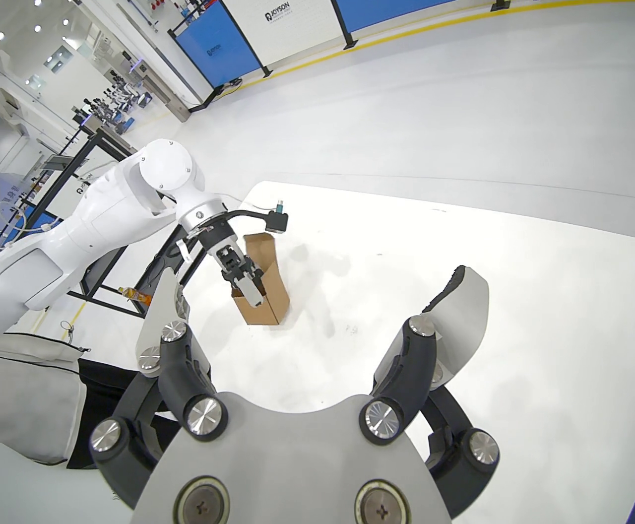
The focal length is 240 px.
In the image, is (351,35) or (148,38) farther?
(148,38)

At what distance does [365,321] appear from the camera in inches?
18.04

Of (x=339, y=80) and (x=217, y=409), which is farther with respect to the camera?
(x=339, y=80)

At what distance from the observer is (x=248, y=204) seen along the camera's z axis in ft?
2.834

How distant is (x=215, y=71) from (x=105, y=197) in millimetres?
4507

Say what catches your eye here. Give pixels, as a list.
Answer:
- brown carton (267,296)

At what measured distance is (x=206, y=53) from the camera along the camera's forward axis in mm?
3440

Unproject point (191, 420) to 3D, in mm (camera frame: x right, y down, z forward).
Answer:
(-26, 40, 56)

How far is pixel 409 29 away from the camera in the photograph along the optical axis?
216.6cm

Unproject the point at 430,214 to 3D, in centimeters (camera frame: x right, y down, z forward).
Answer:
(26.9, -8.3, 48.6)

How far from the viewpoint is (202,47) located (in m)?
3.380

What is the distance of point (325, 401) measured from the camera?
0.425 meters

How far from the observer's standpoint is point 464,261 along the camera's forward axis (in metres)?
0.411

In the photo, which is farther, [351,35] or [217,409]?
[351,35]

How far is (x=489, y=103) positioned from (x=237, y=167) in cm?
224.9

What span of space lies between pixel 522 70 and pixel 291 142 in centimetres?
179.4

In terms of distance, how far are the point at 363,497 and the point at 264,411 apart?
2.9 cm

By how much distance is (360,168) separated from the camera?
5.394 feet
